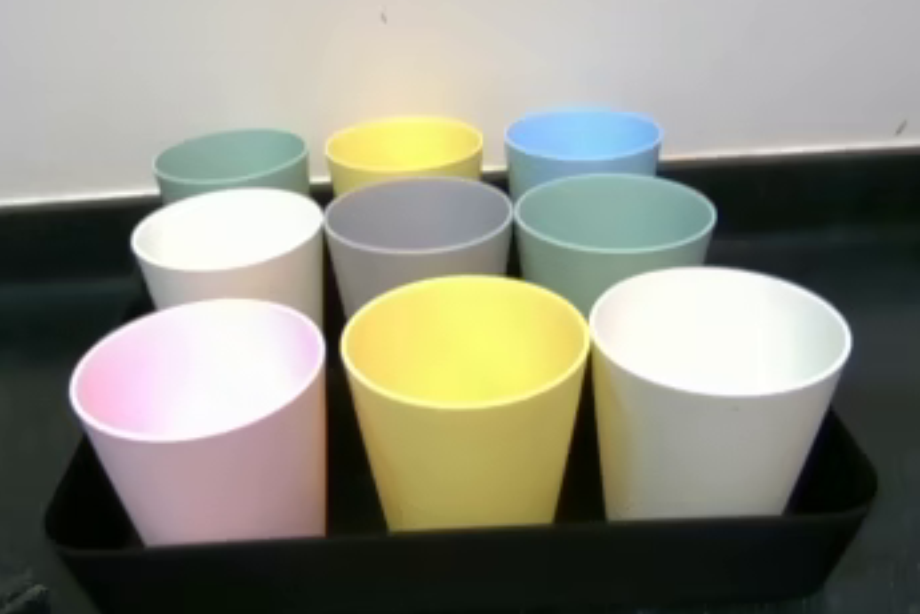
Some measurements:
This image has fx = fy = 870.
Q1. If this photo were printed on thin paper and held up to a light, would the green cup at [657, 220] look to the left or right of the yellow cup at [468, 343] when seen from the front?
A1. Right.

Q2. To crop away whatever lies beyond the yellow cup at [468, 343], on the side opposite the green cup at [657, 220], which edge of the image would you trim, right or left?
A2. Left.

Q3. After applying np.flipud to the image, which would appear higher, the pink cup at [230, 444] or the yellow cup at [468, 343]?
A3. The pink cup.

